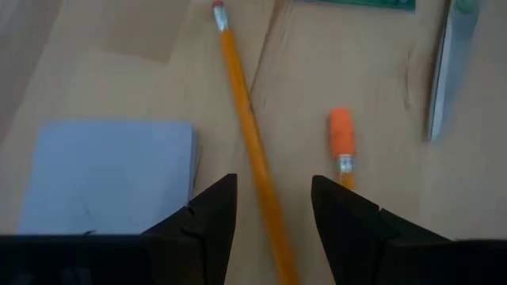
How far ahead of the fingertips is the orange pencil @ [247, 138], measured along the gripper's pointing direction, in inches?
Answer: 0.8
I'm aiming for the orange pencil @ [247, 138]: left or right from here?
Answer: left
